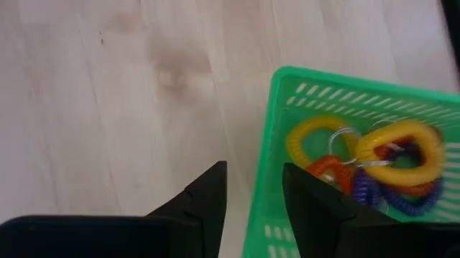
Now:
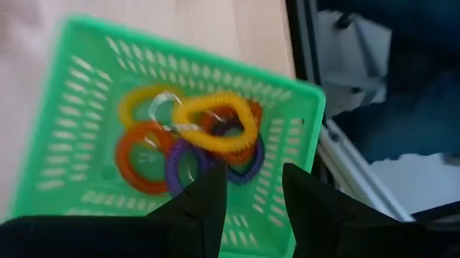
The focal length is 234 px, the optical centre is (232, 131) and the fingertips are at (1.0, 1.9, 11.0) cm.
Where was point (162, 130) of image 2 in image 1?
[340, 165]
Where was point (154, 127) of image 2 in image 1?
[332, 163]
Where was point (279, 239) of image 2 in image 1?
out of view
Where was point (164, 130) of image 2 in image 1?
[341, 164]
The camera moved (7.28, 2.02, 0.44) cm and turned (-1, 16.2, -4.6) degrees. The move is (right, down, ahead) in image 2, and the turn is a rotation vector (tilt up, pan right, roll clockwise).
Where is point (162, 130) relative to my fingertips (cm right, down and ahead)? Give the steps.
Match in image 1: (340, 165)
Lens distortion: small
Without the rotation = (340, 165) rotated by (1, -16.2, 4.6) degrees = (265, 164)
Shift in x = 265 - 162 = 103 px
Pixels from centre = 265 - 232 = 33 px
Depth = (focal length * move right - pixels from centre * move ahead) / shift = (234 * 7.28 - 33 * 0.44) / 103 = (1703.52 - 14.52) / 103 = 1689 / 103 = 16.4 cm
Right of the camera = (x - centre x) * depth / focal length = (162 - 232) * 16.4 / 234 = -4.9 cm
Down from the camera = (y - centre y) * depth / focal length = (130 - 131) * 16.4 / 234 = -0.1 cm
Offset = (right, down, depth) - fingertips = (-4.9, -0.1, 16.4) - (1.0, 1.9, 11.0) = (-5.9, -2.0, 5.4) cm
Is that point where the fingertips would close? no
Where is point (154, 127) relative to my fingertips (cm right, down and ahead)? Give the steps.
Match in image 1: (332, 163)
Lens distortion: small
Without the rotation = (332, 163) rotated by (1, -16.2, 4.6) degrees = (258, 161)
Shift in x = 258 - 154 = 104 px
Pixels from centre = 258 - 232 = 26 px
Depth = (focal length * move right - pixels from centre * move ahead) / shift = (234 * 7.28 - 26 * 0.44) / 104 = (1703.52 - 11.44) / 104 = 1692.08 / 104 = 16.3 cm
Right of the camera = (x - centre x) * depth / focal length = (154 - 232) * 16.3 / 234 = -5.4 cm
Down from the camera = (y - centre y) * depth / focal length = (127 - 131) * 16.3 / 234 = -0.3 cm
Offset = (right, down, depth) - fingertips = (-5.4, -0.3, 16.3) - (1.0, 1.9, 11.0) = (-6.4, -2.2, 5.3) cm
Is that point where the fingertips would close? no
